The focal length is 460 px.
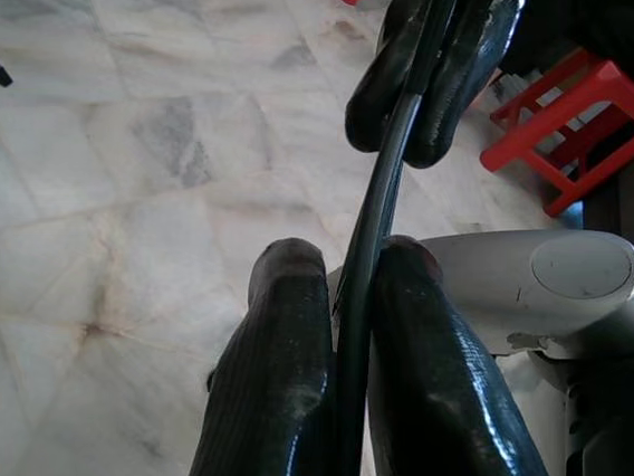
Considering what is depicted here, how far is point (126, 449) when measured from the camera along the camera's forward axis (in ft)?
2.323

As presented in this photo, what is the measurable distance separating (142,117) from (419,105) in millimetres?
1018

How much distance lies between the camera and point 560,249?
26.5 cm

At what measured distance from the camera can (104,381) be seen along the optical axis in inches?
29.01

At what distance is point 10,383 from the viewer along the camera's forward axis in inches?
26.90

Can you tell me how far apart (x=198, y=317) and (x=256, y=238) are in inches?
8.67

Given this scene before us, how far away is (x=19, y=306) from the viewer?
738 mm

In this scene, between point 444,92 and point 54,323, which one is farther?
point 54,323

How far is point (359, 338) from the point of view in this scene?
0.245 ft

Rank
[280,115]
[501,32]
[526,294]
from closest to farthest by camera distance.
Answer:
[501,32]
[526,294]
[280,115]

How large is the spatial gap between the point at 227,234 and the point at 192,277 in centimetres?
12.7

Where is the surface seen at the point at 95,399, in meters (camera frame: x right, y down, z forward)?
(-0.354, 0.258, 0.720)

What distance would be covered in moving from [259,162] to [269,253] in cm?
102.3

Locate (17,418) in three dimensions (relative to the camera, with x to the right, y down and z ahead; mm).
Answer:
(-446, 269, 667)

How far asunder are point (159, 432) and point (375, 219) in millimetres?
773

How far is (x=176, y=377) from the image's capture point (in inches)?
30.97

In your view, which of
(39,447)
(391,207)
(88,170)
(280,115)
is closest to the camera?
(391,207)

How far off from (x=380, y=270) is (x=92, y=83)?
1087mm

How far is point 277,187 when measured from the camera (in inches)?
42.32

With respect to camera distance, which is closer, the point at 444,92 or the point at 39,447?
the point at 444,92

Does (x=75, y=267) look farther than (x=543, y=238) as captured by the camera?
Yes

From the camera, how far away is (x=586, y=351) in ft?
0.854

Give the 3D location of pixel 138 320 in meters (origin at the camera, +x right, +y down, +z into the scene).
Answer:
(-0.317, 0.146, 0.803)
